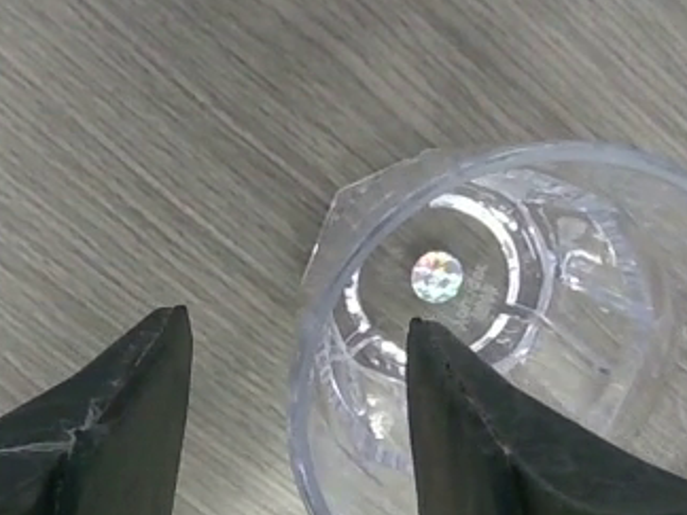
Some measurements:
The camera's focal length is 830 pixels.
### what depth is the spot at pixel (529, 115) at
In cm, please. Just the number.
21.2

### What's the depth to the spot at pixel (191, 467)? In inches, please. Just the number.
8.7

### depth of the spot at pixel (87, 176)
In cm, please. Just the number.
20.3

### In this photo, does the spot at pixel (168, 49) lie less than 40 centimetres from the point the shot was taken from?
Yes.

